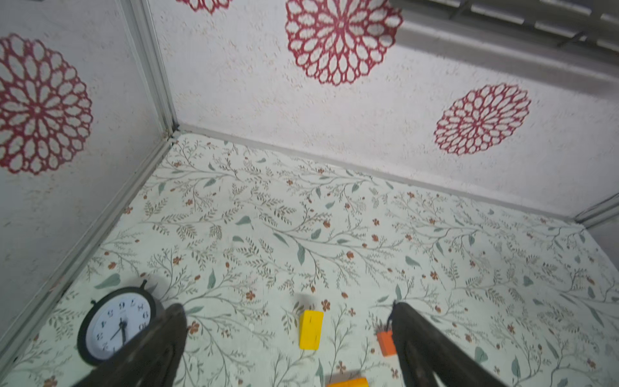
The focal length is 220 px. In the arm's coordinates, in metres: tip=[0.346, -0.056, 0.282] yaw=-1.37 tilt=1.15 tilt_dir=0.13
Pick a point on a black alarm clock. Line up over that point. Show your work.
Black alarm clock: at (123, 313)
Spot straight below the gripper: (258, 361)
Offset right in the picture ≈ -0.187 m
Offset up in the picture ≈ 0.049 m
Picture right, in the arm's axes = (cos(yaw), sin(yaw)) = (cos(-1.37), sin(-1.37)) = (0.199, -0.980)
Picture up, in the arm's axes = (-sin(yaw), cos(yaw)) = (0.980, 0.199)
Move = offset right * picture right + offset up * picture up = -0.187 * (0.199, -0.980) + 0.049 * (0.980, 0.199) = (0.011, 0.193) m
New position = tip + move = (0.346, -0.056) + (0.011, 0.193) = (0.357, 0.137) m
Distance to move = sqrt(0.011^2 + 0.193^2) = 0.193 m
Lined up to begin with (within 0.02 m)? 0.193 >= 0.02, so no
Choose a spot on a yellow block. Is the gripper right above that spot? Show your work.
Yellow block: at (310, 328)
Spot straight below the gripper: (258, 361)
Offset right in the picture ≈ 0.074 m
Offset up in the picture ≈ 0.036 m
Picture right, in the arm's axes = (cos(yaw), sin(yaw)) = (cos(-1.37), sin(-1.37)) = (0.199, -0.980)
Picture up, in the arm's axes = (-sin(yaw), cos(yaw)) = (0.980, 0.199)
Move = offset right * picture right + offset up * picture up = 0.074 * (0.199, -0.980) + 0.036 * (0.980, 0.199) = (0.050, -0.065) m
New position = tip + move = (0.346, -0.056) + (0.050, -0.065) = (0.396, -0.121) m
Distance to move = sqrt(0.050^2 + (-0.065)^2) = 0.082 m
Lined up (within 0.02 m)? 0.082 >= 0.02, so no
